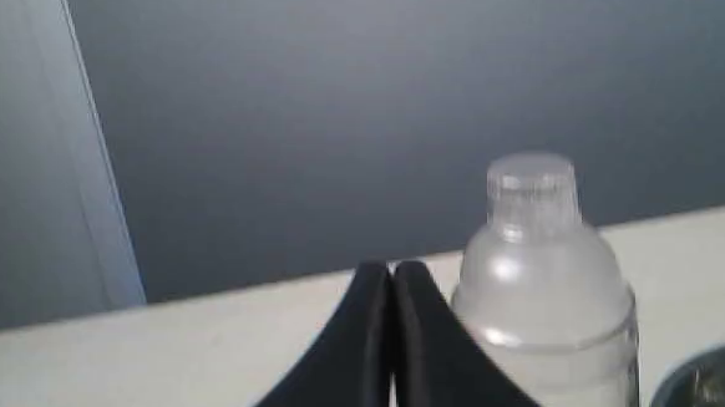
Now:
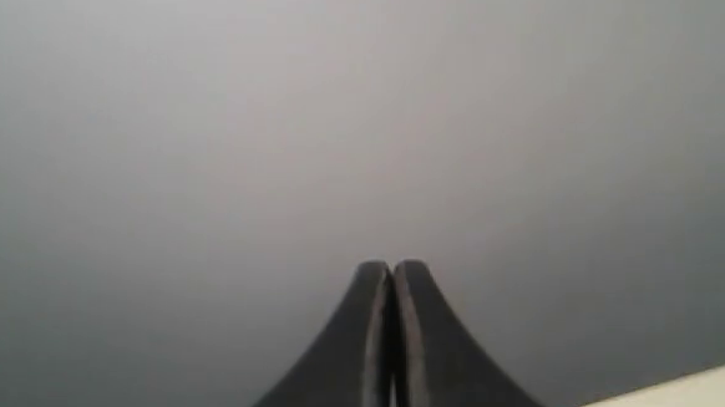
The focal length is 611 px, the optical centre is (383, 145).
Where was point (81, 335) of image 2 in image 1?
[228, 172]
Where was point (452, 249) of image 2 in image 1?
[551, 110]
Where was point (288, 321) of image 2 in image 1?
[398, 171]
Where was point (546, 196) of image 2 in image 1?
[646, 58]
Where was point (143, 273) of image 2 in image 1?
[277, 119]
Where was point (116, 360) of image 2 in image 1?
[255, 196]
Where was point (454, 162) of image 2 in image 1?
[553, 22]
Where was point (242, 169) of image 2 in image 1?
[358, 27]
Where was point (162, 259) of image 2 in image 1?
[292, 108]
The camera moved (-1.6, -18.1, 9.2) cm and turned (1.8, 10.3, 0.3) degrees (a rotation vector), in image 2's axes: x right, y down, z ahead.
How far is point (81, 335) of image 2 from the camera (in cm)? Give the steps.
Same point in image 1: (228, 172)
Lens distortion: small
With the camera's turn undone = (228, 172) rotated by (-1.8, -10.3, -0.3) degrees = (104, 195)
Parallax in y = 195 - 335 = -140 px
Pixels from centre = 195 - 145 = 50 px
Depth = (focal length * move down - pixels from centre * move ahead) / parallax = (611 * (-18.1) - 50 * 9.2) / (-140) = (-11059.1 - 460) / (-140) = -11519.1 / (-140) = 82.3 cm
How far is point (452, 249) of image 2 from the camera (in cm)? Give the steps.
Same point in image 1: (551, 110)
Lens distortion: small
With the camera's turn undone = (551, 110) rotated by (-1.8, -10.3, -0.3) degrees = (437, 130)
Parallax in y = 130 - 249 = -119 px
Pixels from centre = 130 - 145 = -15 px
Depth = (focal length * move down - pixels from centre * move ahead) / parallax = (611 * (-18.1) - (-15) * 9.2) / (-119) = (-11059.1 - (-138)) / (-119) = -10921.1 / (-119) = 91.8 cm
